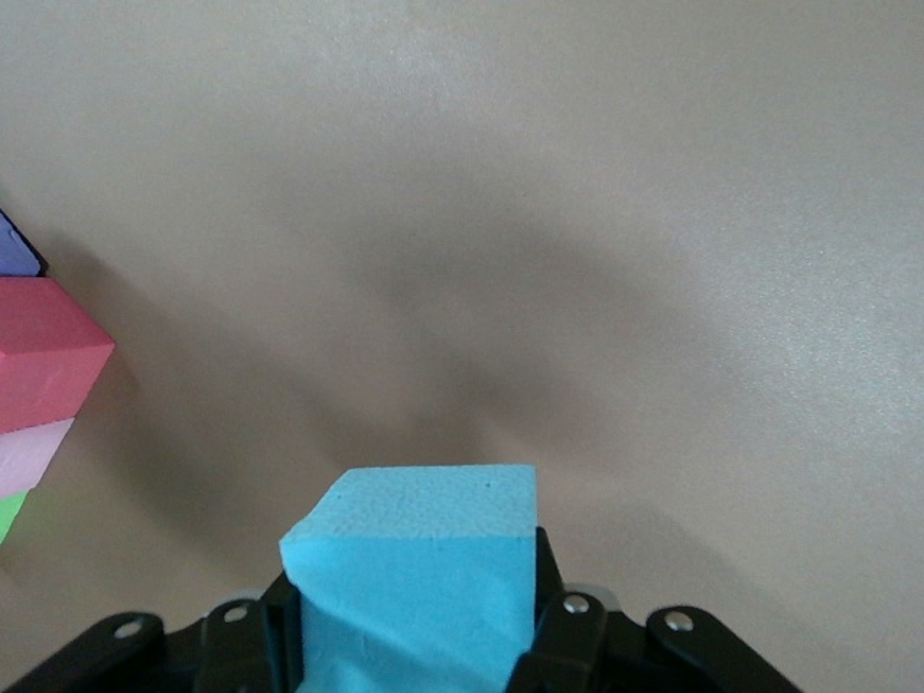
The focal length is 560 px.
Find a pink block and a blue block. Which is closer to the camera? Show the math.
Pink block: at (55, 352), depth ≈ 28.6 cm
Blue block: at (409, 563), depth ≈ 11.4 cm
Compare the depths: 11.4 < 28.6
Answer: blue block
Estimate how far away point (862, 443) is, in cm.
20.8
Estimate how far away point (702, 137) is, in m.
0.21
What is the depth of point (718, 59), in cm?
20.7
